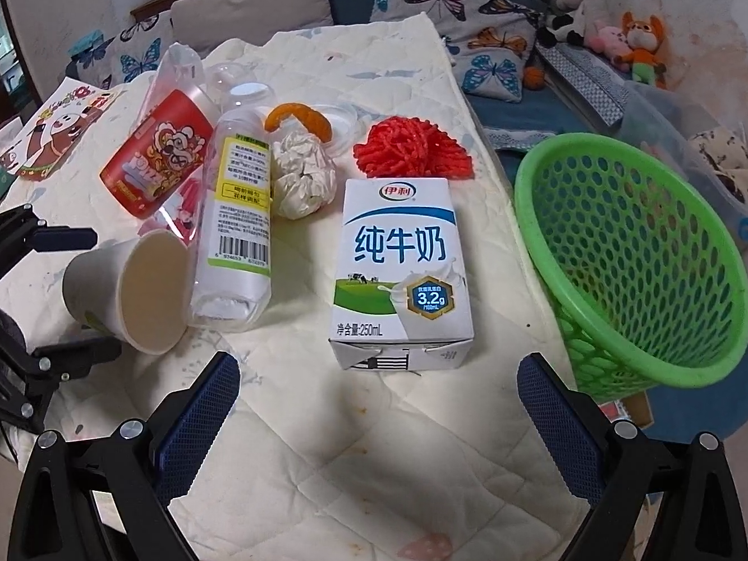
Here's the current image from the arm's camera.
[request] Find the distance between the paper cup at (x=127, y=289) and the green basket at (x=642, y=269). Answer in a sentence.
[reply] Between the paper cup at (x=127, y=289) and the green basket at (x=642, y=269), the distance is 0.506 metres.
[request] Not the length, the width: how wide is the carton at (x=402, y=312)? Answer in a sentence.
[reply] Measured across, the carton at (x=402, y=312) comes to 0.062 metres.
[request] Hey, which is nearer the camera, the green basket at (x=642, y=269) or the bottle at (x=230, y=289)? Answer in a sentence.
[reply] Comparing the green basket at (x=642, y=269) and the bottle at (x=230, y=289), the smaller distance from the camera belongs to the bottle.
